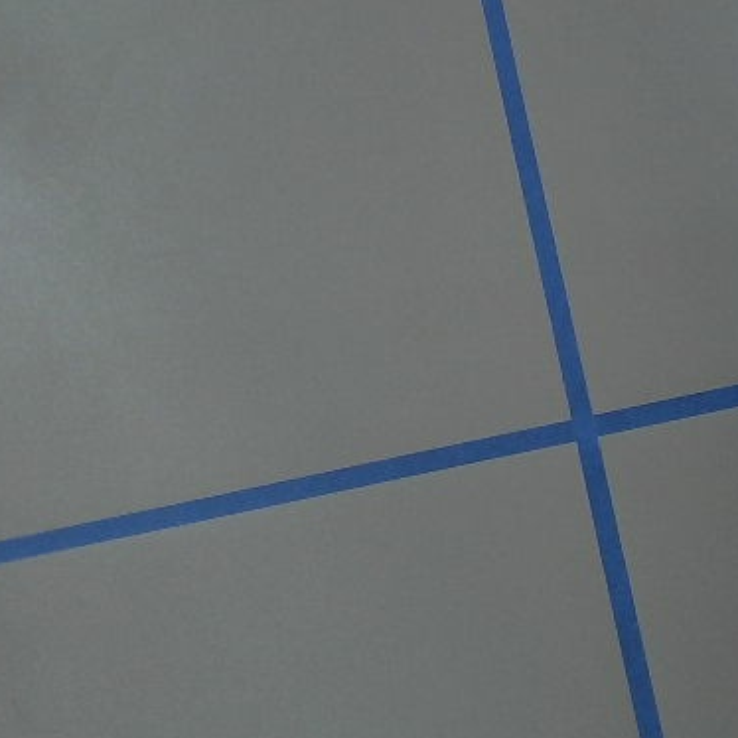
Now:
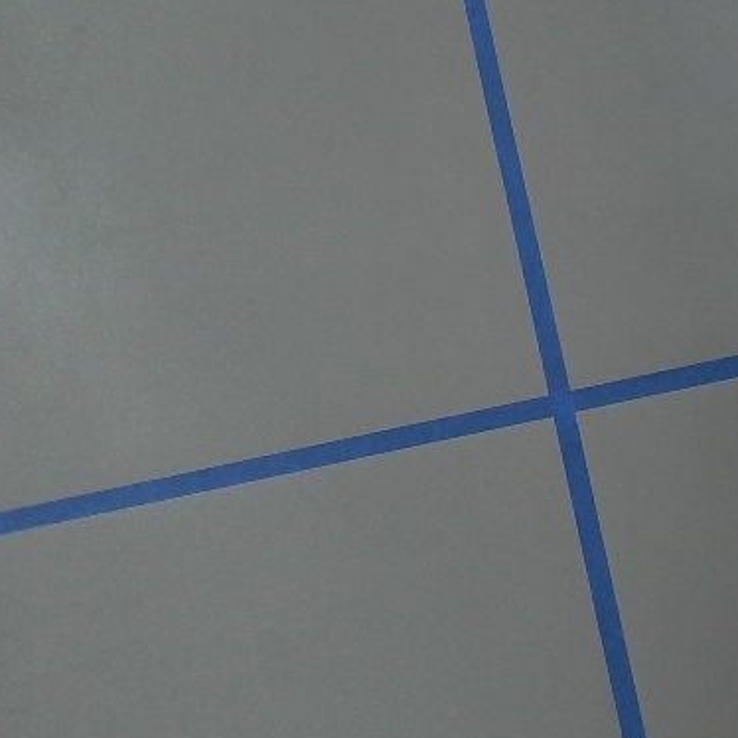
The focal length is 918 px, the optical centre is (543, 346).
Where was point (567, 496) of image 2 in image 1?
[589, 520]
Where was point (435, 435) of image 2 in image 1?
[458, 459]
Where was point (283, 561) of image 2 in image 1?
[308, 584]
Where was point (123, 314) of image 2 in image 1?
[151, 339]
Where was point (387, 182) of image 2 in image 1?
[411, 208]
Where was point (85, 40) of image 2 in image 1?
[114, 68]
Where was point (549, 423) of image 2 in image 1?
[572, 447]
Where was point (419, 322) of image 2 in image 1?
[442, 347]
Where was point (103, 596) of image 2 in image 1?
[132, 618]
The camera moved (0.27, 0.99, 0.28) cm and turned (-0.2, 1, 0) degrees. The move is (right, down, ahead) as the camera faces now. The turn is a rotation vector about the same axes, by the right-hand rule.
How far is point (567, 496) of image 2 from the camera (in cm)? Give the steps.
Same point in image 1: (589, 520)
Lens distortion: small
Corrected for the turn = (589, 520) rotated by (0.2, -1, 0) degrees = (573, 517)
Parallax in y = 517 - 496 = 21 px
Pixels from centre = 517 - 346 = 171 px
Depth = (focal length × move down - pixels from centre × move ahead) / parallax = (918 × 0.99 - 171 × 0.28) / 21 = (908.82 - 47.88) / 21 = 860.94 / 21 = 41.0 cm
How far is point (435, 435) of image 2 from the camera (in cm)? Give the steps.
Same point in image 1: (458, 459)
Lens distortion: small
Corrected for the turn = (458, 459) rotated by (0.2, -1, 0) degrees = (442, 456)
Parallax in y = 456 - 435 = 21 px
Pixels from centre = 456 - 346 = 110 px
Depth = (focal length × move down - pixels from centre × move ahead) / parallax = (918 × 0.99 - 110 × 0.28) / 21 = (908.82 - 30.8) / 21 = 878.02 / 21 = 41.8 cm
